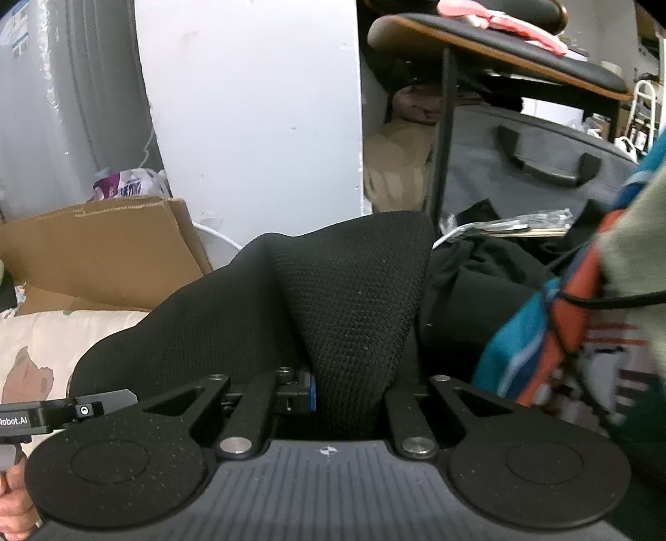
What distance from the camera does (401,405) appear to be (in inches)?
2.95

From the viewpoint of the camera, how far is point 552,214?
34.3 centimetres

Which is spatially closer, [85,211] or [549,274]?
[549,274]

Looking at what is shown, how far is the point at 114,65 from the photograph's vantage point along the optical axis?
42.5 centimetres

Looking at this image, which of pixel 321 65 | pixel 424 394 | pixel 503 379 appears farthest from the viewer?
pixel 321 65

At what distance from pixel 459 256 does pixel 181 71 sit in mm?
383

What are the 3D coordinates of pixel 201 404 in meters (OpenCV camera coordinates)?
(-0.033, 0.032, 0.071)

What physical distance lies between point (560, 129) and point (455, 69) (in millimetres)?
212

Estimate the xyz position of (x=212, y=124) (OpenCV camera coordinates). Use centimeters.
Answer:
(-12.3, -16.6, 27.9)

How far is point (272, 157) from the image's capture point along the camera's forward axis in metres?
0.302

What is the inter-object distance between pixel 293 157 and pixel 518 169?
35.1 cm

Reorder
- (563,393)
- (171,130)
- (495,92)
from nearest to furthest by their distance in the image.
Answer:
(563,393)
(171,130)
(495,92)

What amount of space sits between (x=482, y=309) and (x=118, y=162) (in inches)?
28.52

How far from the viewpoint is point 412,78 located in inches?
24.41

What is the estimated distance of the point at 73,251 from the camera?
1.331 ft

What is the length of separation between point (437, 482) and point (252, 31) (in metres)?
0.324

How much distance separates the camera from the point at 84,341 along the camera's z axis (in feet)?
1.405

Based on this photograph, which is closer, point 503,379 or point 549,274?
point 503,379

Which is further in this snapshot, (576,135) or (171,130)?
(576,135)

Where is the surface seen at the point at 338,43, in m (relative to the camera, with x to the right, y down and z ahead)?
(0.007, -0.211, 0.213)

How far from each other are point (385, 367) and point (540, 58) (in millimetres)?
451

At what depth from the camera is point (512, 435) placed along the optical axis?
5.5cm

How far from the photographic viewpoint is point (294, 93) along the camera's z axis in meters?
0.252
